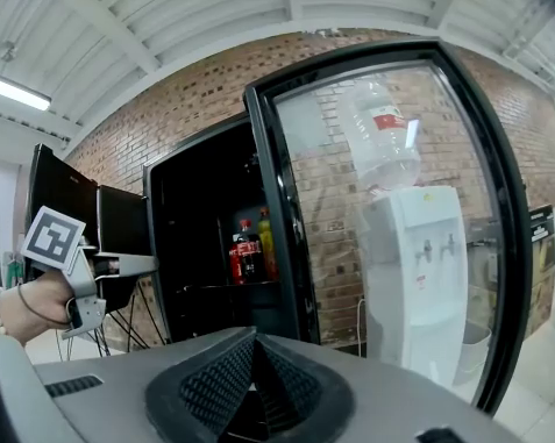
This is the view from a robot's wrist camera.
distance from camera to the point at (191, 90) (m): 1.247
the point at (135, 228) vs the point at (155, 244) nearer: point at (155, 244)
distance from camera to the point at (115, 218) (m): 0.848
